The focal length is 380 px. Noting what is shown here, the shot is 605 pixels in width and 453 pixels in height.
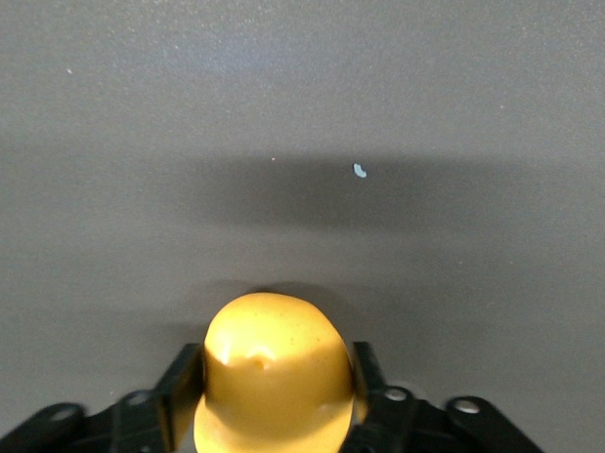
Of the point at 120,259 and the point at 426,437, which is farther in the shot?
the point at 120,259

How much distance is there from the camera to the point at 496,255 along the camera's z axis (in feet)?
0.556

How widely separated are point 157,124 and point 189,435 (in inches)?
6.24

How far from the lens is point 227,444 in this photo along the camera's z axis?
5.41 inches

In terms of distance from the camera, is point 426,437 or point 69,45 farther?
point 69,45

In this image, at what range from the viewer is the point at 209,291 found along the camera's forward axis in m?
0.171

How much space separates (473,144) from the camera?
0.154m

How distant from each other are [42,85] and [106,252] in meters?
0.070

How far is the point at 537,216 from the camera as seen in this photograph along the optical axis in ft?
0.539

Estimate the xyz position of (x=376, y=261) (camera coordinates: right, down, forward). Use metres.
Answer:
(0.033, 0.016, 0.169)

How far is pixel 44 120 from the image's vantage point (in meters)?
0.148

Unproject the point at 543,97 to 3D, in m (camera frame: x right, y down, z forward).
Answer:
(0.096, -0.051, 0.150)

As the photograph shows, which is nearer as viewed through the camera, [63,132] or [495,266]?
[63,132]

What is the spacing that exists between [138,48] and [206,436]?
0.149 meters

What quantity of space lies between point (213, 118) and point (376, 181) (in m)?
0.070

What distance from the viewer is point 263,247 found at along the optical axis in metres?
0.166

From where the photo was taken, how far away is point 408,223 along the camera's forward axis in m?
0.164

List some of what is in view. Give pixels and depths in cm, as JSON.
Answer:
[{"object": "potato", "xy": [276, 387], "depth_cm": 13.4}]
